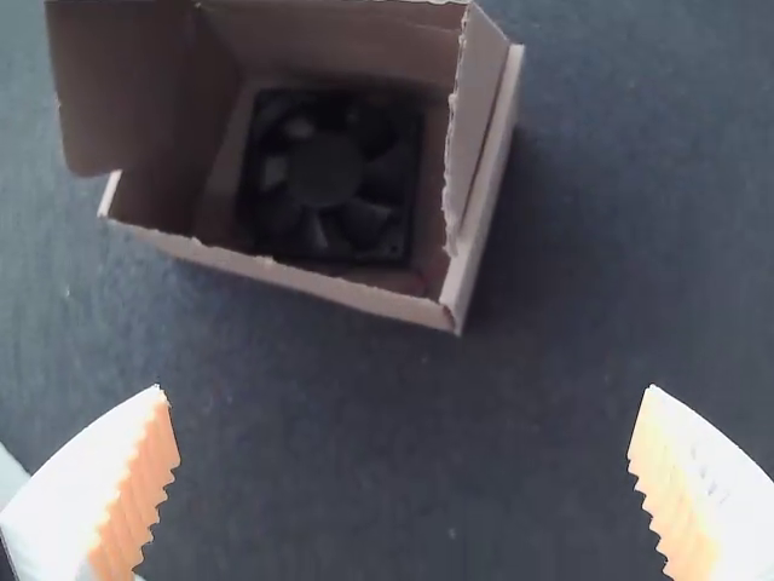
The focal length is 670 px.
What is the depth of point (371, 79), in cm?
35.5
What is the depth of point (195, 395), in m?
0.358
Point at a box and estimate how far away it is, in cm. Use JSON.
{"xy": [157, 78], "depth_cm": 28.9}
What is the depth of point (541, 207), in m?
0.353
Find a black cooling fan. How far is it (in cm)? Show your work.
Position in the image: (331, 156)
Endpoints: (243, 169), (416, 182)
Apparent size = sqrt((416 - 243)**2 + (182 - 169)**2) = 173 px
Actual size ~ 9.4 cm
Distance from the camera = focal length * actual size / apparent size = 670 * 9.4 / 173 = 36.4 cm
